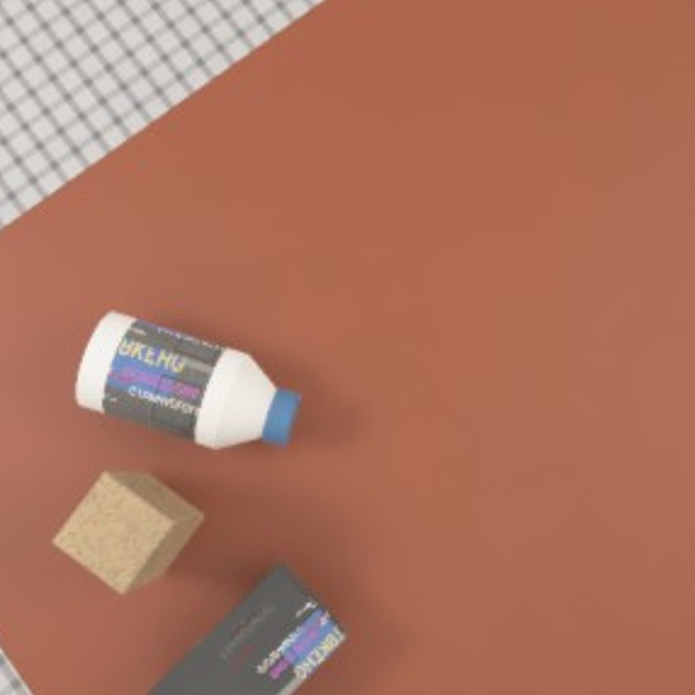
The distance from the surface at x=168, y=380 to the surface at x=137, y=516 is 8.2 cm.
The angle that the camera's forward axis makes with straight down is 7°.
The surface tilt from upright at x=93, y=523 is 90°.
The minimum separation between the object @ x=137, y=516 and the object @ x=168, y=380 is 2.5 cm.
